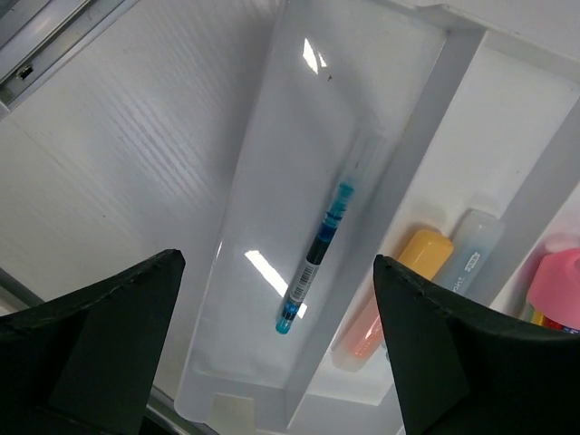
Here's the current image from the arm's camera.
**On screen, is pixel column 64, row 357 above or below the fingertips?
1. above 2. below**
2

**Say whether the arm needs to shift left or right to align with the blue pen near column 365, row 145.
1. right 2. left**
1

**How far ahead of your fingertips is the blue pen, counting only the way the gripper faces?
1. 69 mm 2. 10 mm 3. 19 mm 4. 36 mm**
1

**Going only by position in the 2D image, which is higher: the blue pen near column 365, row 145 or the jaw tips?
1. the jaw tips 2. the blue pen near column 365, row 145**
2

